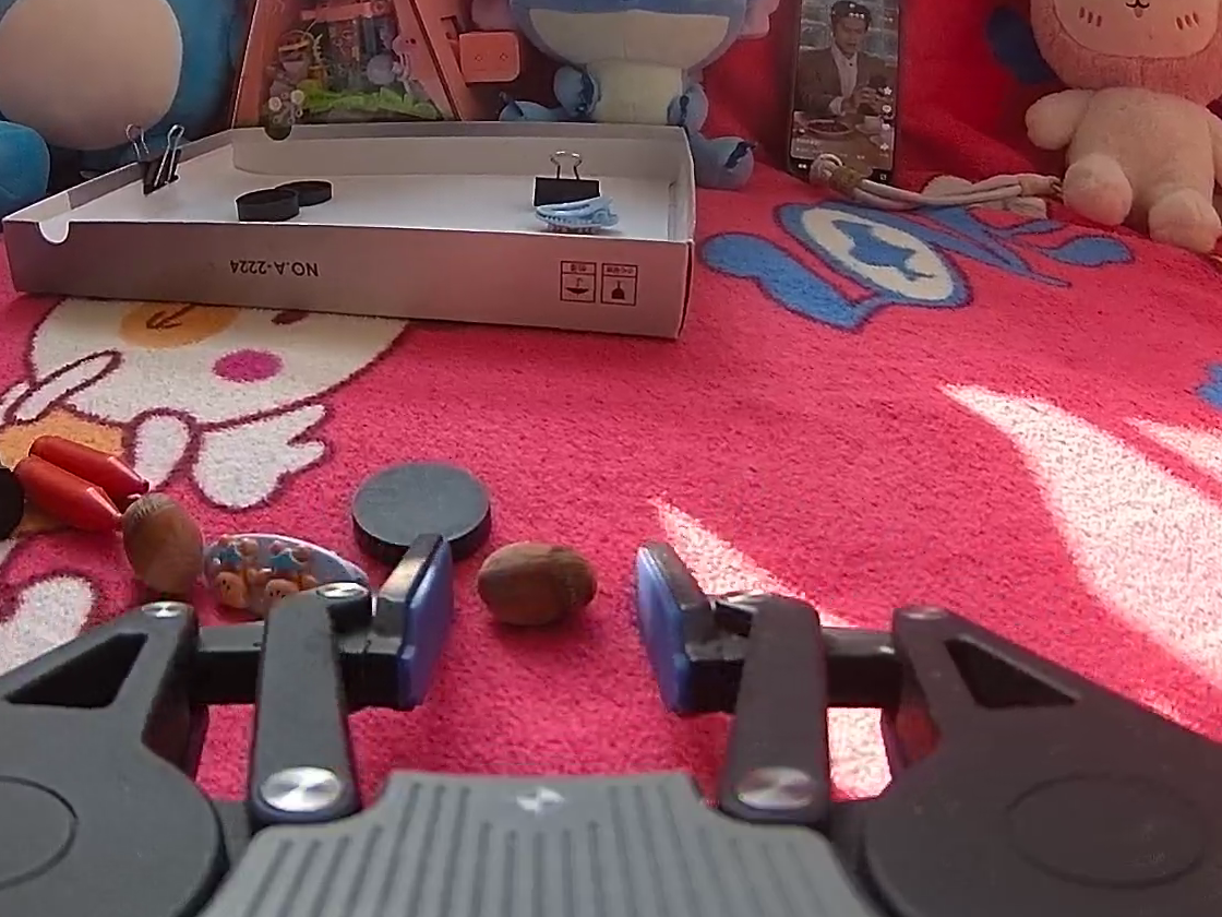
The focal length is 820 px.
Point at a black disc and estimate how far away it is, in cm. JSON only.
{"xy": [409, 500], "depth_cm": 19.4}
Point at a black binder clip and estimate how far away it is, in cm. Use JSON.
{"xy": [554, 189], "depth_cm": 41.9}
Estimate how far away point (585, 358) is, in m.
0.274
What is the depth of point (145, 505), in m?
0.168
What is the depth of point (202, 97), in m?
0.514
